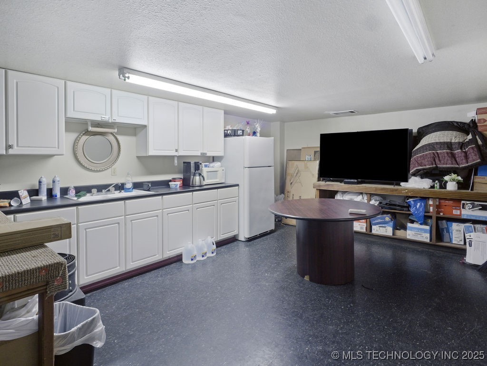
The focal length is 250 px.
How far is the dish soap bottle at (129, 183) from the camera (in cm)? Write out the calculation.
Edge pixels: (128, 172), (128, 192)
Actual span ~ 23.6 cm
Span in the image = 192 - 172 = 20 px
Depth = focal length * actual span / span in the image = 250 * 23.6 / 20 = 295.0 cm
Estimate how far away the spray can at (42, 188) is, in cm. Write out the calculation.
Edge pixels: (42, 176), (42, 197)
Actual span ~ 22.8 cm
Span in the image = 197 - 176 = 21 px
Depth = focal length * actual span / span in the image = 250 * 22.8 / 21 = 271.4 cm
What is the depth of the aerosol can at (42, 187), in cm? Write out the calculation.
Edge pixels: (43, 176), (43, 198)
Actual span ~ 23.3 cm
Span in the image = 198 - 176 = 22 px
Depth = focal length * actual span / span in the image = 250 * 23.3 / 22 = 264.8 cm
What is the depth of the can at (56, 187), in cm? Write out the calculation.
Edge pixels: (56, 175), (56, 197)
Actual span ~ 24.3 cm
Span in the image = 197 - 175 = 22 px
Depth = focal length * actual span / span in the image = 250 * 24.3 / 22 = 276.1 cm
